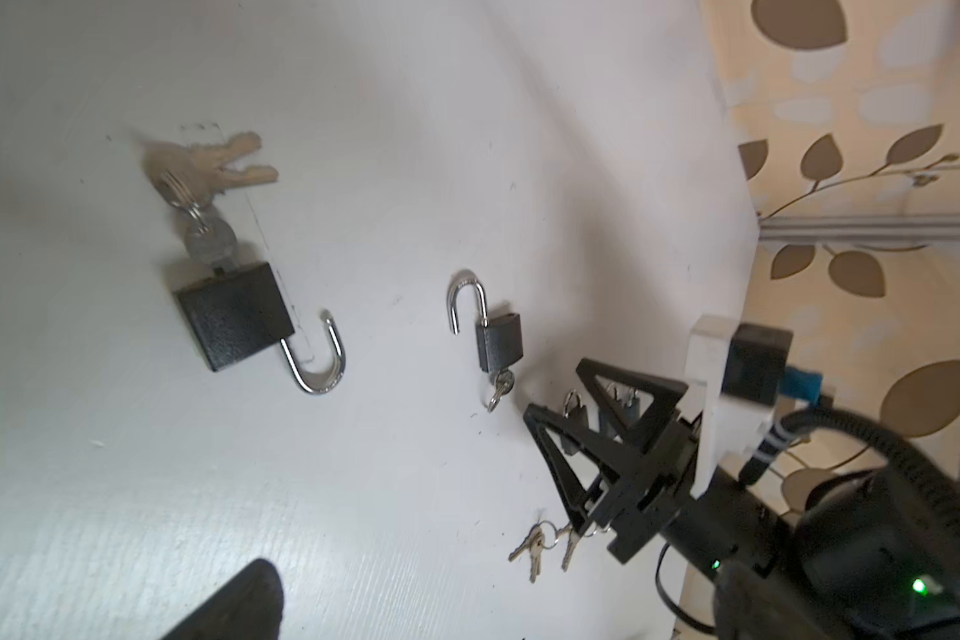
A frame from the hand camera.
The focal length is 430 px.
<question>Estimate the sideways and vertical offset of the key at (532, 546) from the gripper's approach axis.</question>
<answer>Move the gripper 2.9cm to the right and 20.4cm down.</answer>
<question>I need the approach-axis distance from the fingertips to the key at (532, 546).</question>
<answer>Approx. 17.8cm.</answer>
